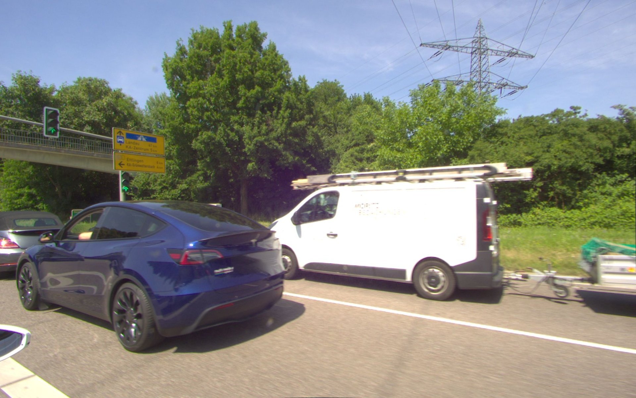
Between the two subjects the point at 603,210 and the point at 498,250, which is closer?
the point at 498,250

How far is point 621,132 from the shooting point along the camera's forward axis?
1518 cm

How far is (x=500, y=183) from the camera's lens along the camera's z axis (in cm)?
627

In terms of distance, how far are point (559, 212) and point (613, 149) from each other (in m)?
3.80

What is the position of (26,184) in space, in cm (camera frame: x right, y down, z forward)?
(-3032, -203, 3384)

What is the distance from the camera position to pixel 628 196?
14.6m

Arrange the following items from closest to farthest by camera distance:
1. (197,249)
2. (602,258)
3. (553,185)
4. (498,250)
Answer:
(197,249)
(602,258)
(498,250)
(553,185)

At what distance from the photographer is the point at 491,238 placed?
16.2 feet

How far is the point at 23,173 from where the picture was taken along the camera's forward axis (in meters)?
33.7

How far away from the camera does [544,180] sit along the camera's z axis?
15804mm

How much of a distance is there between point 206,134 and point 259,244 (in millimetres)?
18336

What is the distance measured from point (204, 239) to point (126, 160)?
18.5m

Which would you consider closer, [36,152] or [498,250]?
[498,250]

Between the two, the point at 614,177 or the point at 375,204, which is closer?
the point at 375,204

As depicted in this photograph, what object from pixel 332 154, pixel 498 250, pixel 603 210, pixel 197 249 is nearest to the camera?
pixel 197 249

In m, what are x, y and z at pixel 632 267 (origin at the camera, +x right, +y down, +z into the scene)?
(4.09, 0.78, 4.24)

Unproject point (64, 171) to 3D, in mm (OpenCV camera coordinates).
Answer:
(-25353, -3240, 32453)

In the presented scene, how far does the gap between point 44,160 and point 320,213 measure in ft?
94.0

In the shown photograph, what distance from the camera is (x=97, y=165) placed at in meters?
27.7

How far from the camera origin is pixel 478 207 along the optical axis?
497 centimetres

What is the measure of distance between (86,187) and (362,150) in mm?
34239

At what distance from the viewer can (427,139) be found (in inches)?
629

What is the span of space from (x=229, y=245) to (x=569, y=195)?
17159 millimetres
